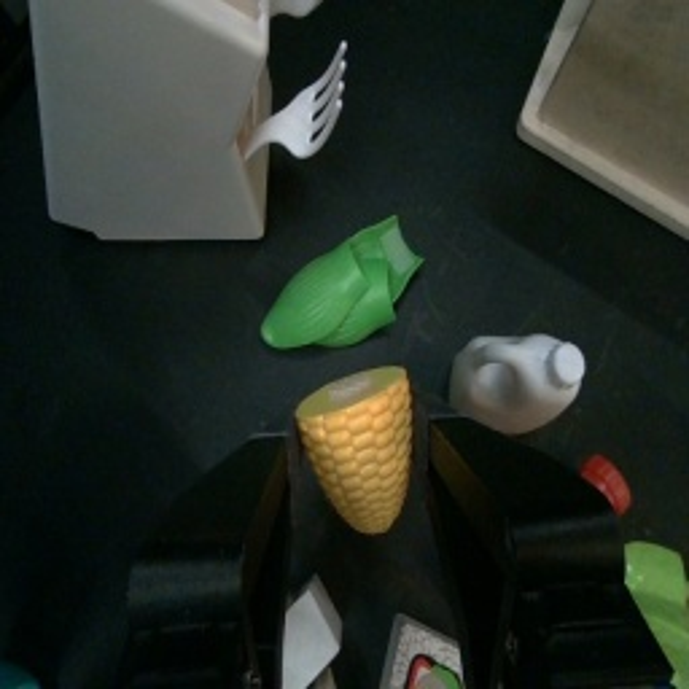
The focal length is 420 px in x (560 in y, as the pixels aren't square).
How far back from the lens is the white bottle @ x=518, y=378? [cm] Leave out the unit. 15.7
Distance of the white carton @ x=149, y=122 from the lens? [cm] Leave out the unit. 15.5
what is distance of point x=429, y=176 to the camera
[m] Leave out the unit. 0.235
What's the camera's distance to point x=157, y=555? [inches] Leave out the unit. 2.8
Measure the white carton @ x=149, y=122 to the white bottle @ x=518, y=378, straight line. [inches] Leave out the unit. 6.1
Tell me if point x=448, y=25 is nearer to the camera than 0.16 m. No.
